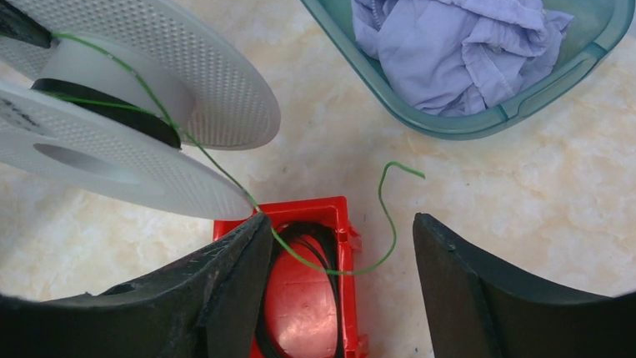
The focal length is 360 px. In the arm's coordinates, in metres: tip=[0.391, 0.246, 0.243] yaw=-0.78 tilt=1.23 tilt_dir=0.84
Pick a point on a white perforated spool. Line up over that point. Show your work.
White perforated spool: at (89, 1)
Spot straight below the gripper: (380, 269)
Offset right in the image ~ -0.115 m
Offset up in the image ~ 0.100 m
Image right, in the arm's axes = (cos(yaw), sin(yaw)) = (cos(-0.78), sin(-0.78)) = (0.711, -0.703)
Image up, in the arm's axes = (-sin(yaw), cos(yaw)) = (0.703, 0.711)
Move = offset right * image right + offset up * image up = -0.115 * (0.711, -0.703) + 0.100 * (0.703, 0.711) = (-0.011, 0.152) m
Goal = tip + move = (0.391, 0.246) + (-0.011, 0.152) = (0.380, 0.398) m
Length of the move = sqrt((-0.011)**2 + 0.152**2) = 0.152 m
Lined up before the move (within 0.02 m)? 0.152 >= 0.02, so no
